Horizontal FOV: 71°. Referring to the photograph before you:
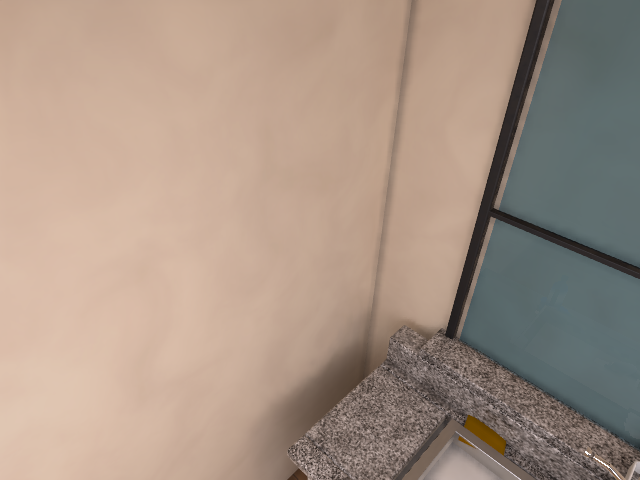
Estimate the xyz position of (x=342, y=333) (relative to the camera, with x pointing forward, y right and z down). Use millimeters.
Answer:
(2283, 114, 475)

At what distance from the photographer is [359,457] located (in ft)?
5.79

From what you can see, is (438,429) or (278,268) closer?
(278,268)

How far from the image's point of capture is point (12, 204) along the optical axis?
0.92 metres

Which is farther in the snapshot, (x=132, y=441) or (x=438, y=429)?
(x=438, y=429)

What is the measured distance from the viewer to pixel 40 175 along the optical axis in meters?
0.93

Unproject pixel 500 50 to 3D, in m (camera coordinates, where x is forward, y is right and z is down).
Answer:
(1.419, 0.570, -0.599)

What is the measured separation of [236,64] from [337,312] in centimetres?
130.6

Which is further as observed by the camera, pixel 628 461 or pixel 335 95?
pixel 628 461

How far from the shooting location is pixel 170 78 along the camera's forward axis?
104.5 centimetres

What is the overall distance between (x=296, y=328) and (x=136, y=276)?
0.87 m

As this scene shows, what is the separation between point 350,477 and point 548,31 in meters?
1.65

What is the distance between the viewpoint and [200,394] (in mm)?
1642

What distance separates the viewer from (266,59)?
4.001 ft

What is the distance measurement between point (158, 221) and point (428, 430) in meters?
1.39

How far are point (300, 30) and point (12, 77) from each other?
2.400 ft

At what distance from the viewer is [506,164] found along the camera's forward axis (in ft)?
5.11

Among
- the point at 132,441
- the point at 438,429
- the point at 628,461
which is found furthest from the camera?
the point at 438,429

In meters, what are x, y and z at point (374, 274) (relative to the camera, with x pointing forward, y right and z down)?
(2.261, 0.274, 0.174)

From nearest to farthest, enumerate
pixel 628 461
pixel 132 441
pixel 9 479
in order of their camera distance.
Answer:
pixel 9 479
pixel 132 441
pixel 628 461

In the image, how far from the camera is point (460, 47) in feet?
4.94

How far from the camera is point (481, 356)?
1.96 metres

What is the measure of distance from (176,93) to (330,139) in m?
0.62
